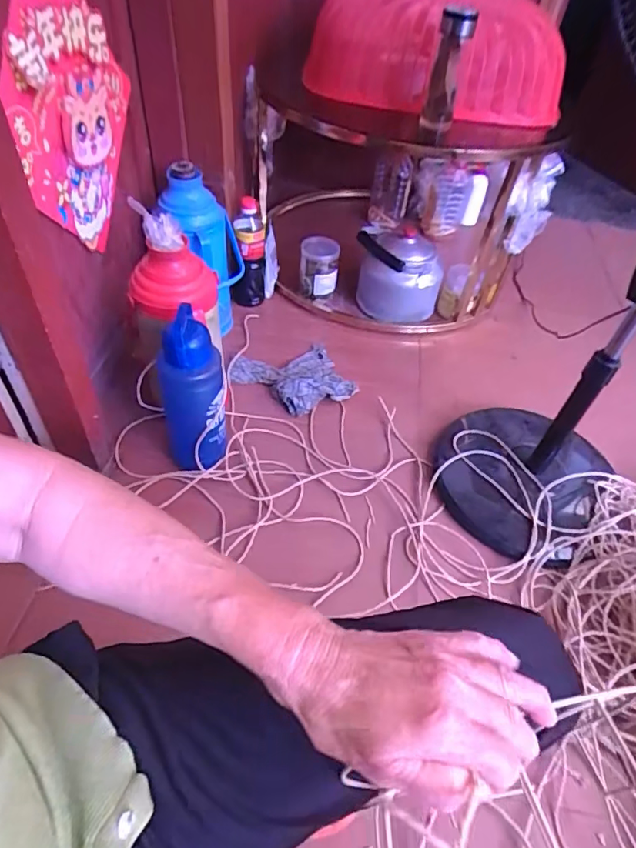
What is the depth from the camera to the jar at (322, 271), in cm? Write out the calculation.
Edges: (319, 235), (316, 299)
Physical span across the view: about 16.5 cm
Span in the image = sqrt((319 - 316)^2 + (299 - 235)^2) = 64 px
Focal length: about 510 px
Depth = focal length * physical span / span in the image = 510 * 16.5 / 64 = 131.5 cm
